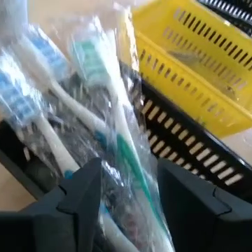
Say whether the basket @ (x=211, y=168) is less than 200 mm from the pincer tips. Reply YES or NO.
YES.
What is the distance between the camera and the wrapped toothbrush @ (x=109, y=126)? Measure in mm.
137 mm.
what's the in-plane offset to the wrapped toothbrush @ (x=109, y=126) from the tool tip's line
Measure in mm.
9 mm left, 10 mm up.
